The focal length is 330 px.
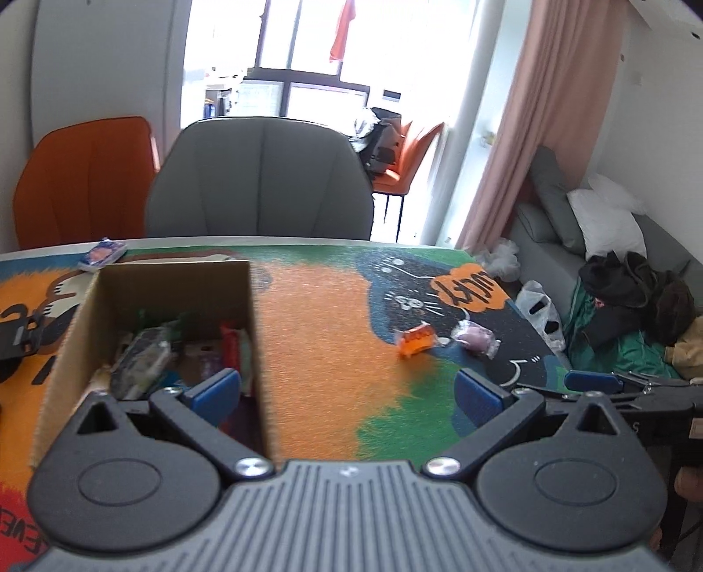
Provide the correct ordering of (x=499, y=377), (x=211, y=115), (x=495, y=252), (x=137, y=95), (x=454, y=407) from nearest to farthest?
(x=454, y=407)
(x=499, y=377)
(x=137, y=95)
(x=211, y=115)
(x=495, y=252)

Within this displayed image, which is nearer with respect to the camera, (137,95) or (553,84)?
(137,95)

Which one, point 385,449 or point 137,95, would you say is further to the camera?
point 137,95

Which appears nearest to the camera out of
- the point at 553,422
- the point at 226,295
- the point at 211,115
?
the point at 553,422

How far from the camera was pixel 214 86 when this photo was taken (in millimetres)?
1346

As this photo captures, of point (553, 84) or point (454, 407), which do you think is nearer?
point (454, 407)

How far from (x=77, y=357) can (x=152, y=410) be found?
0.185 m

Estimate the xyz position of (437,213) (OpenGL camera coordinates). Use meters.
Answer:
(0.554, 0.513, -1.970)

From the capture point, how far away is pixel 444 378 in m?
0.359

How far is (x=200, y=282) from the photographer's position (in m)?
0.283

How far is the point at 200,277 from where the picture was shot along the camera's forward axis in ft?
0.919

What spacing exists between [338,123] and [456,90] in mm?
1633

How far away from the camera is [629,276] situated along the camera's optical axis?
1.221m

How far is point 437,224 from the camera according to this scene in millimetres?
2022

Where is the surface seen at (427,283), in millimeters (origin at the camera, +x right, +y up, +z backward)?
(124, 18, -510)

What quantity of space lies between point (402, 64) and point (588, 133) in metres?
1.820

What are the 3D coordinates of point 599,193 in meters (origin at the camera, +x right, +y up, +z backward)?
(1.559, 0.630, -1.537)

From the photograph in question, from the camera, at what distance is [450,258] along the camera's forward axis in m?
0.596

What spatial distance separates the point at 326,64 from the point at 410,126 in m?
1.336

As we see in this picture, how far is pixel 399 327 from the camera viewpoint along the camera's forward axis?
16.32 inches

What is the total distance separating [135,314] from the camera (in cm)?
27.8

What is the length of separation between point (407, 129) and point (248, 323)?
2044 millimetres

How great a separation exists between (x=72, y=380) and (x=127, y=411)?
17.1cm
